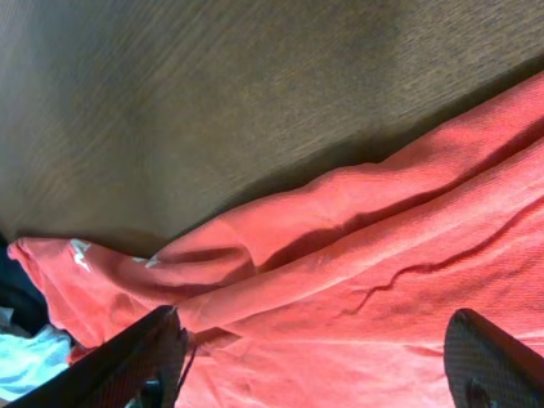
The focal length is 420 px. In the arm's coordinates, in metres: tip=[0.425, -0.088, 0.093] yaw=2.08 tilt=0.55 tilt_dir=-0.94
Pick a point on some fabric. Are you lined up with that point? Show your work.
Fabric: pixel (542, 219)
Spot straight below the gripper: (431, 176)
Offset right in the picture ≈ 0.040 m
Offset up in the picture ≈ -0.010 m
Picture right, in the arm's axes = (cos(yaw), sin(yaw)) = (cos(2.08), sin(2.08)) = (-0.487, 0.873)
Picture up, in the arm's axes = (-sin(yaw), cos(yaw)) = (-0.873, -0.487)
Move = offset right × picture right + offset up × picture up = 0.040 × (-0.487, 0.873) + (-0.010) × (-0.873, -0.487) = (-0.011, 0.040) m
New position = tip + move = (0.425, -0.088) + (-0.011, 0.040) = (0.414, -0.048) m
Distance to move = √((-0.011)² + 0.040²) = 0.041 m
Lined up (within 0.02 m)? 0.041 ≥ 0.02, so no
